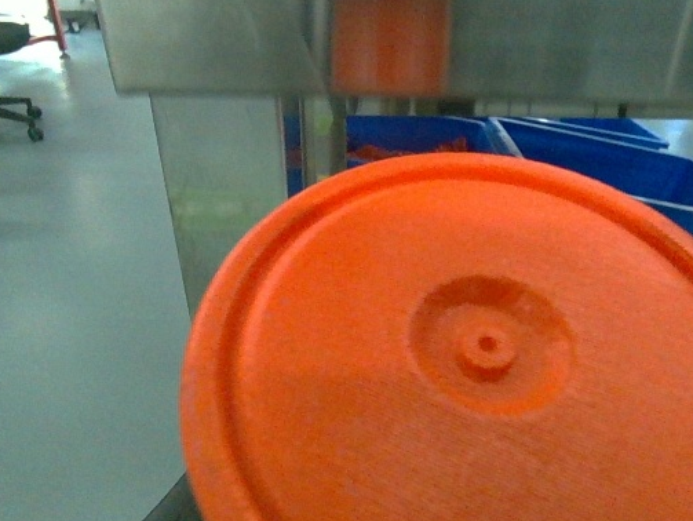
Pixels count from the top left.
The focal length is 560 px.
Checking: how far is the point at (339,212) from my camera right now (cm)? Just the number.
7.0

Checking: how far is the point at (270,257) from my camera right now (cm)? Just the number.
7.0

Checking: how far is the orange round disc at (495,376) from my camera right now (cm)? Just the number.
7.1

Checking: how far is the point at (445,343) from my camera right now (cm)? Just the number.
7.3

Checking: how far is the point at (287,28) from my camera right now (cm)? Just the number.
16.4

